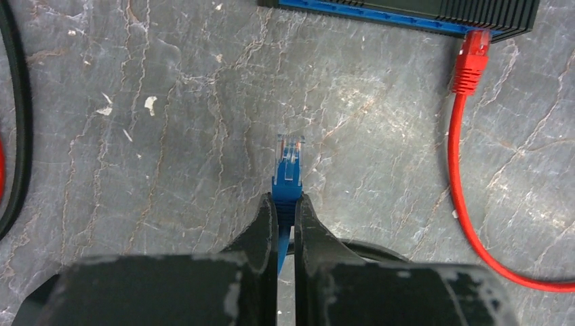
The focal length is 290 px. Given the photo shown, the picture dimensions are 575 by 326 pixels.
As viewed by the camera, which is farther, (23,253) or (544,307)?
(544,307)

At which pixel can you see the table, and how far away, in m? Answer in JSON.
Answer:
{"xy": [169, 136], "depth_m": 0.169}

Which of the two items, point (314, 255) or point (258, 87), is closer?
point (314, 255)

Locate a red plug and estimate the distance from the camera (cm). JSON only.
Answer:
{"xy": [472, 57], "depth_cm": 15.9}

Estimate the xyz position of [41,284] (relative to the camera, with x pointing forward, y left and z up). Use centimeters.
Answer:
(18.0, 15.5, -7.4)

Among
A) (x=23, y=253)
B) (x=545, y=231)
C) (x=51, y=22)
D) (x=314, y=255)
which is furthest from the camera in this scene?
(x=545, y=231)

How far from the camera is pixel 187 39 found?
0.16m

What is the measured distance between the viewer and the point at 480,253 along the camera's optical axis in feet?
0.65

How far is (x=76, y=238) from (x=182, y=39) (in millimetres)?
134

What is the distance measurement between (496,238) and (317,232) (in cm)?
17.3

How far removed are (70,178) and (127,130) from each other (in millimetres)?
44

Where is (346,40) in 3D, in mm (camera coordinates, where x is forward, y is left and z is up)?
(167, -31, 71)

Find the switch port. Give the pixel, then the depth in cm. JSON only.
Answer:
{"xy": [380, 15], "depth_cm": 15.4}

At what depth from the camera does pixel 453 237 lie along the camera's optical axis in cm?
19.8

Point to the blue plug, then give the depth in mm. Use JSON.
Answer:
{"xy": [287, 166], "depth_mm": 127}

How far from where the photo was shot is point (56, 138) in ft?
0.54

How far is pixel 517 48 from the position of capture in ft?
0.58

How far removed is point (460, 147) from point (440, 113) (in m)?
0.03

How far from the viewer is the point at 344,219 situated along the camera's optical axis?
7.43 inches

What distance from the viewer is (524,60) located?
178 millimetres

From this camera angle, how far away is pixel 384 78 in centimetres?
17.3
